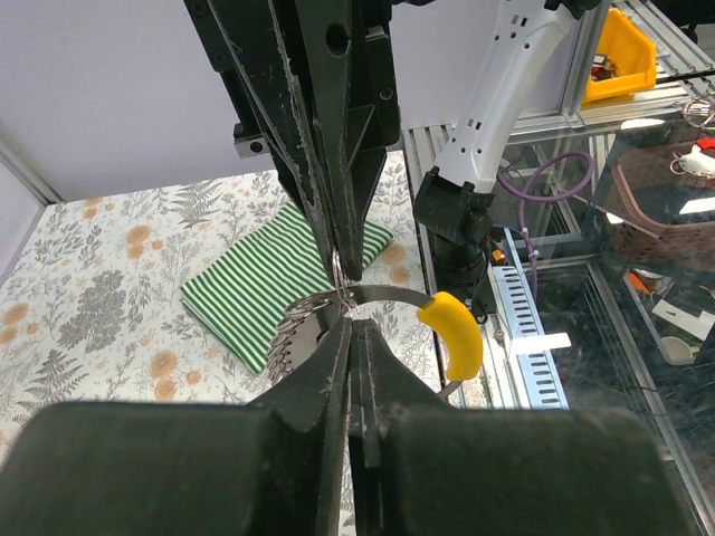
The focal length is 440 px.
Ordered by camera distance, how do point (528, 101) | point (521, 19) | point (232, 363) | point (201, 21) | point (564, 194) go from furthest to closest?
point (528, 101) > point (564, 194) > point (232, 363) > point (521, 19) > point (201, 21)

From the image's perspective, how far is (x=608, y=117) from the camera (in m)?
0.762

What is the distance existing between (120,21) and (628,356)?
83.8 cm

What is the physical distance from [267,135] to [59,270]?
0.721 m

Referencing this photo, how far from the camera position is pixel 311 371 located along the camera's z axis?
95 millimetres

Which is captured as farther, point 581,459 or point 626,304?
point 626,304

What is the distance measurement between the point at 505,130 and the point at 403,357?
0.951 ft

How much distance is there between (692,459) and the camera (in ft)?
1.415

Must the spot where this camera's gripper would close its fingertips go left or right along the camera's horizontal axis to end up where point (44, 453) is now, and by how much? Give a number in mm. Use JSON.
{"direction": "left", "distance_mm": 19}

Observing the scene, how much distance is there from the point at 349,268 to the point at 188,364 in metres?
0.504

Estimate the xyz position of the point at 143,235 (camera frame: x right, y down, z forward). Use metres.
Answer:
(-0.378, -0.068, 0.755)

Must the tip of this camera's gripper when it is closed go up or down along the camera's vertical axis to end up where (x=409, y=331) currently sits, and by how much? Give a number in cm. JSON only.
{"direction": "down", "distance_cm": 5.6}

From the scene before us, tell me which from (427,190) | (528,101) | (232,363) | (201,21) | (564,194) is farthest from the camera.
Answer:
(528,101)

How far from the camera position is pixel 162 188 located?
0.827 m

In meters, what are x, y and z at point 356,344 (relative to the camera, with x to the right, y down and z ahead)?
(-0.001, 0.019, 0.115)

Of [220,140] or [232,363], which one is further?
[220,140]

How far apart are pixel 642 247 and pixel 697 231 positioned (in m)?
0.080

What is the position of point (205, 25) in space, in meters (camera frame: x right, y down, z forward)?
(-0.057, -0.092, 0.158)

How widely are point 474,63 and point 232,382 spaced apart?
0.632 metres

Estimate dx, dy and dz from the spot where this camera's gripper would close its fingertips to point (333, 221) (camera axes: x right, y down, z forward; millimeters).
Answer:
(-5, -37, 1)

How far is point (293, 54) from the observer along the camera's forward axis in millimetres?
147

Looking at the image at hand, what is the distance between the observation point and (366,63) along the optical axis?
174 mm

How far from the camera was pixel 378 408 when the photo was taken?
74mm

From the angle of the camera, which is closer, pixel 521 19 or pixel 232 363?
pixel 521 19

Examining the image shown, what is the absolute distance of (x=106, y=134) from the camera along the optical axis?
0.790 meters

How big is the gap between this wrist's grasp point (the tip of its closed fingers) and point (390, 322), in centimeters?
43.4

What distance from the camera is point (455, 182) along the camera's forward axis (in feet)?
1.601
